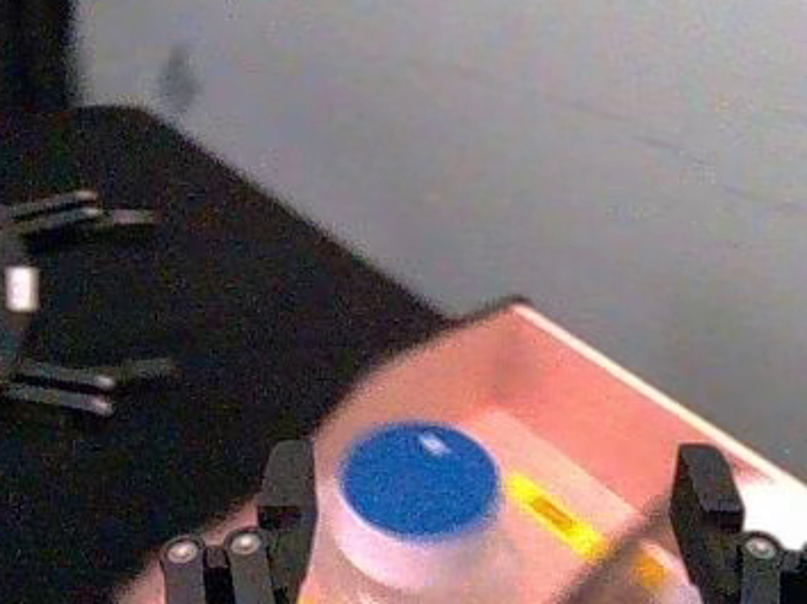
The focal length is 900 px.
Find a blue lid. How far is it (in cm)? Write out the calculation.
Position in the image: (418, 479)
Edge pixels: (340, 480), (498, 480)
Span in pixels = 498 - 340 = 158 px
True span: about 4.9 cm
Depth = focal length * true span / span in pixels = 900 * 4.9 / 158 = 27.9 cm
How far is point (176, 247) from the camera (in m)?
0.65
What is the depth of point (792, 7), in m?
0.39
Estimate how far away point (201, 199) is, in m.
0.72
